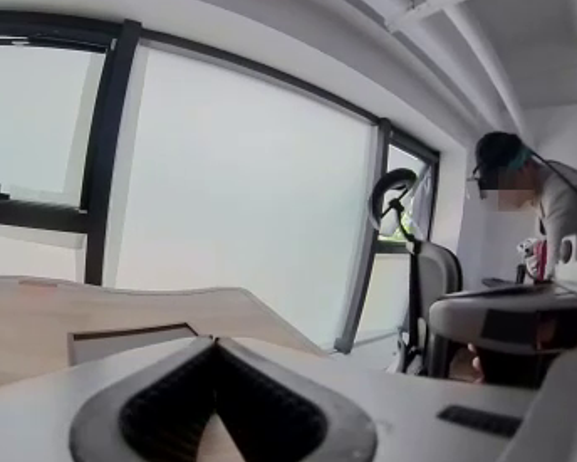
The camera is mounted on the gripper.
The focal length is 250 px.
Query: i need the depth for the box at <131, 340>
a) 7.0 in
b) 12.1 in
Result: b) 12.1 in
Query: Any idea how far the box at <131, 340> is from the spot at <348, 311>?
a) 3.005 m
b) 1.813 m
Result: b) 1.813 m
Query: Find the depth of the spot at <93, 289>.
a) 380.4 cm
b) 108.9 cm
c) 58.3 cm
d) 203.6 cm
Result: c) 58.3 cm
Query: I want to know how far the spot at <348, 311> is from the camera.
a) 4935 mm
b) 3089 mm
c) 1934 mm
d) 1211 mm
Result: c) 1934 mm
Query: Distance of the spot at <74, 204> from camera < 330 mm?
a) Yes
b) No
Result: b) No
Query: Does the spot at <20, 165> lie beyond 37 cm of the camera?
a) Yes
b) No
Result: a) Yes
